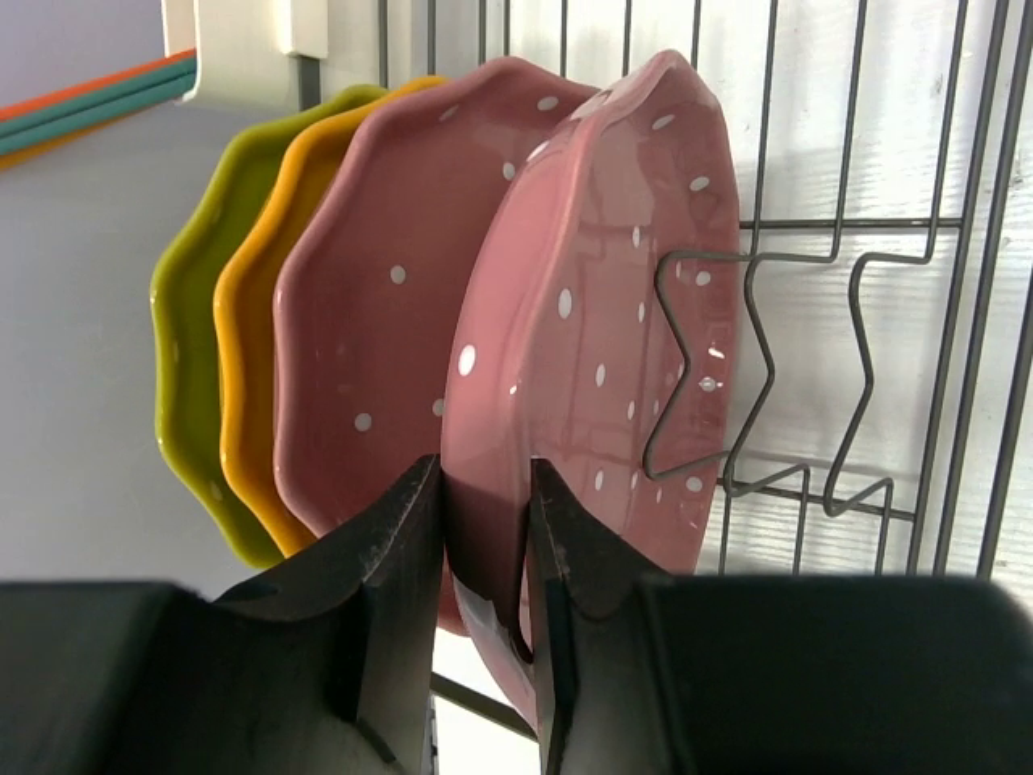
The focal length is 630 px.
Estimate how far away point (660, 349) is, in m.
0.238
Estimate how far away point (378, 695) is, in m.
0.079
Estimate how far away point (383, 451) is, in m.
0.185
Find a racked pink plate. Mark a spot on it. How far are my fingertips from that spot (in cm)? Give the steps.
Where the fingertips would meet: at (486, 469), depth ≈ 14.9 cm
Racked pink plate: at (372, 286), depth ≈ 17.5 cm
Ahead = object depth - fingertip depth = 17.5 - 14.9 = 2.6 cm
Right of the fingertips ≈ -3.3 cm
Down from the fingertips ≈ -4.8 cm
Total distance = √(ahead² + right² + down²) = √(2.6² + (-3.3)² + (-4.8)²) = 6.4 cm
